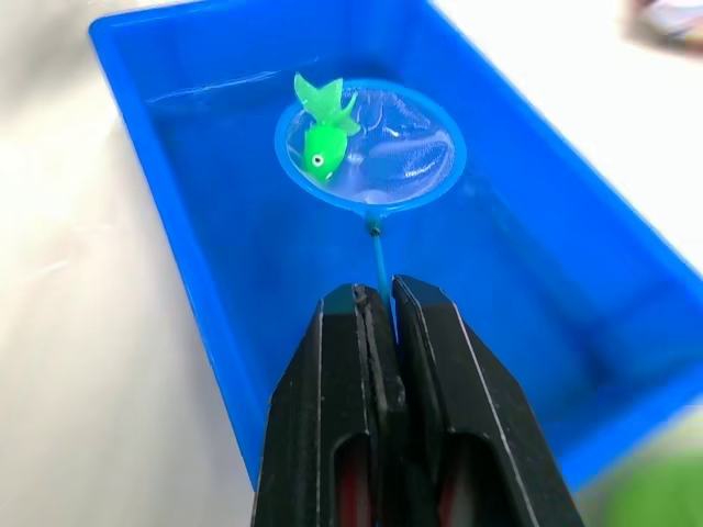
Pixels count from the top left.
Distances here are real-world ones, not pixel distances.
Operator: dist point (560, 169) to point (387, 167)?
Robot: 103 millimeters
Operator: Which is farther away in this picture, point (382, 143) or point (560, 169)?
Robot: point (560, 169)
Operator: How far off is point (434, 105) from whoever took this picture?
Robot: 181 millimeters
Operator: What distance separates point (398, 486) from the camera?
Robot: 61 millimeters
